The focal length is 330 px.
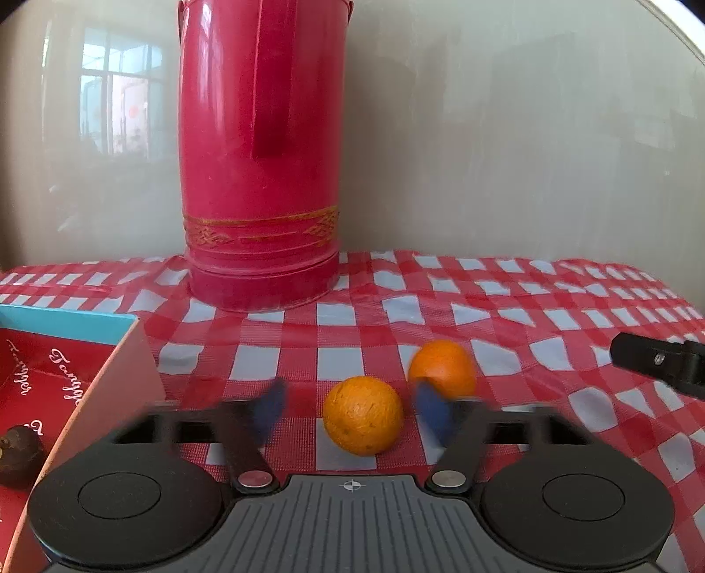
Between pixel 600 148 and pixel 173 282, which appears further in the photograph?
pixel 600 148

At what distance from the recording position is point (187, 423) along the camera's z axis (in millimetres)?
80

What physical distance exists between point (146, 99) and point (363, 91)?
0.806 ft

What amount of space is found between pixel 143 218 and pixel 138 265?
0.07 m

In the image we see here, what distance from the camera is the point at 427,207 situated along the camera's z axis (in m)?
0.36

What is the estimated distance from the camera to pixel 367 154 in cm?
32.4

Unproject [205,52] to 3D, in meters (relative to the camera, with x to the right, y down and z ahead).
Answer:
(-0.097, -0.166, 0.154)

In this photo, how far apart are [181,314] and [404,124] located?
283 mm

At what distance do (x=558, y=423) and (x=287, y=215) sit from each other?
20.0 cm

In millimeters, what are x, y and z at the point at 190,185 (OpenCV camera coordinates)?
(-119, -86, 210)

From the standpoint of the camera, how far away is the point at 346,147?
0.32 m

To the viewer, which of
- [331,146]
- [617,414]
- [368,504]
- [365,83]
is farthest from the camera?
[365,83]

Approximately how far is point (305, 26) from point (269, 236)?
0.15m

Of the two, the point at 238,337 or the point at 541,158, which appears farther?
the point at 541,158

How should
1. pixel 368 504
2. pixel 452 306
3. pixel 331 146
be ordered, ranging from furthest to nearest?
pixel 452 306
pixel 331 146
pixel 368 504

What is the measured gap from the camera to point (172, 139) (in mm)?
293

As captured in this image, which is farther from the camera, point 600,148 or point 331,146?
point 600,148

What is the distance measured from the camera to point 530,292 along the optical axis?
0.959ft

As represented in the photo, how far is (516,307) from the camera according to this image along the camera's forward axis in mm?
261

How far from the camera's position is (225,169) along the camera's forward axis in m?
0.19

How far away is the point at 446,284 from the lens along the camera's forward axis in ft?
0.95

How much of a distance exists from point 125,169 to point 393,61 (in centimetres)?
32.7

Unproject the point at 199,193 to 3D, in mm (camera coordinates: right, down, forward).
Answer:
(-109, -78, 208)
